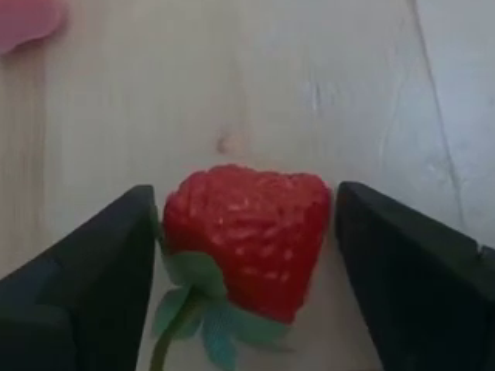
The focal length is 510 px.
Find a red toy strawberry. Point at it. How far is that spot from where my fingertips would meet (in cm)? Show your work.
Where the fingertips would meet: at (248, 202), depth ≈ 10.9 cm
Red toy strawberry: at (245, 214), depth ≈ 9.6 cm
Forward = object depth - fingertip depth = 9.6 - 10.9 = -1.3 cm
Right of the fingertips ≈ -0.2 cm
Down from the fingertips ≈ 0.0 cm
Distance = sqrt(forward^2 + right^2 + down^2) = sqrt((-1.3)^2 + (-0.2)^2 + 0.0^2) = 1.3 cm
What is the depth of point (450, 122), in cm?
11.2
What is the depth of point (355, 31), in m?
0.120
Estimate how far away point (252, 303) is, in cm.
9.7
